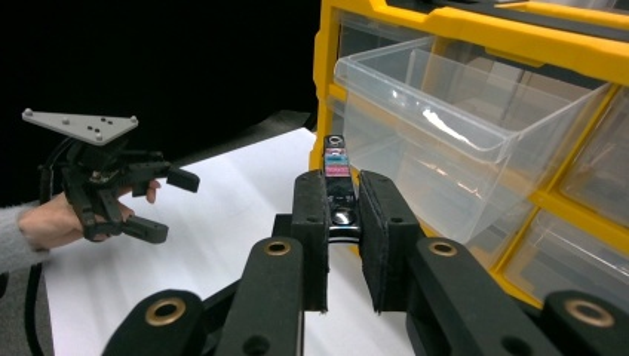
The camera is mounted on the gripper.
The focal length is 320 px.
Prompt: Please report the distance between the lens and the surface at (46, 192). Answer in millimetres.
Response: Seen from the camera, the surface at (46, 192) lies at a depth of 371 mm.

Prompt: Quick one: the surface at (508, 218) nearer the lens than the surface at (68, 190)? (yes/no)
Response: Yes.

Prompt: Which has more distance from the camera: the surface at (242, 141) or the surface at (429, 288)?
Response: Between the surface at (429, 288) and the surface at (242, 141), the one lying at greater depth is the surface at (242, 141).

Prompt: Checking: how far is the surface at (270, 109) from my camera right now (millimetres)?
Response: Looking through the camera, the surface at (270, 109) is about 1688 mm away.

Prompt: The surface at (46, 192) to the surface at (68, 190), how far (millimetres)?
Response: Straight-line distance, the surface at (46, 192) to the surface at (68, 190): 77 mm.

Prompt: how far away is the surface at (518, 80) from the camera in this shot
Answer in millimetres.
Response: Looking through the camera, the surface at (518, 80) is about 231 mm away.

